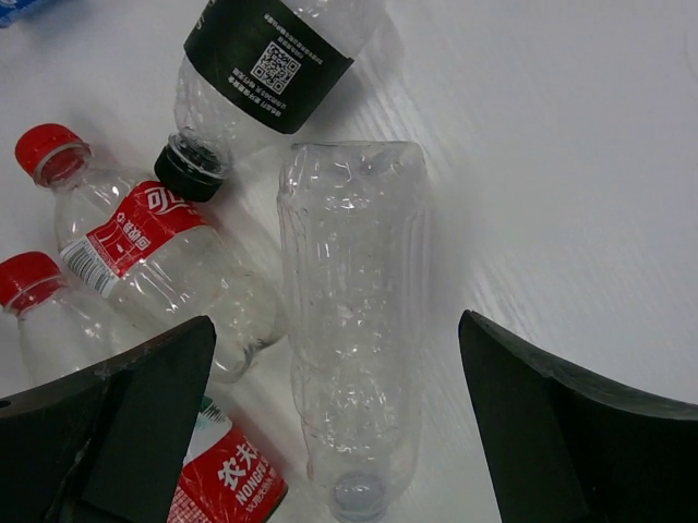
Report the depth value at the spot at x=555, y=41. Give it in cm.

20.3 cm

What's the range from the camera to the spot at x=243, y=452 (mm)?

220 mm

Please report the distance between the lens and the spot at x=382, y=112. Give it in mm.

219 mm

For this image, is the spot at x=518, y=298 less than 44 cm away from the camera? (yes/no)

Yes

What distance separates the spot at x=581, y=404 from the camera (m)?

0.071 m

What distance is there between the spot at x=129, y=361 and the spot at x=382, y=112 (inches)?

6.7 in

